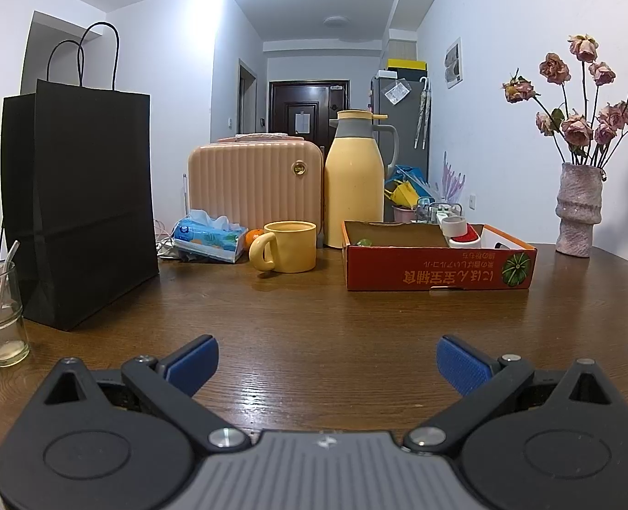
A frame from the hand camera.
**Question:** Distance of the yellow thermos at (355, 181) from the lens, in millimetres? Use a full sentence.
**Answer:** Seen from the camera, the yellow thermos at (355, 181) lies at a depth of 727 mm.

**Question:** From the camera's point of view, how much farther is the orange cardboard box at (440, 270) than the black paper bag at (77, 204), in millimetres? Use a full sentence.
**Answer:** The offset in depth of the orange cardboard box at (440, 270) relative to the black paper bag at (77, 204) is 125 mm.

**Question:** distance from camera to the tissue pack at (207, 238), in millimetres? Use a full sentence.
**Answer:** The photo places the tissue pack at (207, 238) at a depth of 643 mm.

**Question:** So how far is the white tape roll at (452, 223) from the orange cardboard box at (440, 270), in millimetres? Use a full sentence.
**Answer:** The segment joining the white tape roll at (452, 223) and the orange cardboard box at (440, 270) has a length of 88 mm.

**Question:** Report the depth value at the white tape roll at (452, 223). [millimetres] Use a full sentence.
**Answer:** The photo places the white tape roll at (452, 223) at a depth of 535 mm.

**Question:** quick q: the peach case at (254, 188) under 2000 mm from the cam? Yes or no?
**Answer:** Yes.

**Question:** What distance is there between the yellow thermos at (355, 181) and the yellow mug at (285, 246), in millimetres? Use a full sentence.
**Answer:** The vector from the yellow thermos at (355, 181) to the yellow mug at (285, 246) has a length of 240 mm.

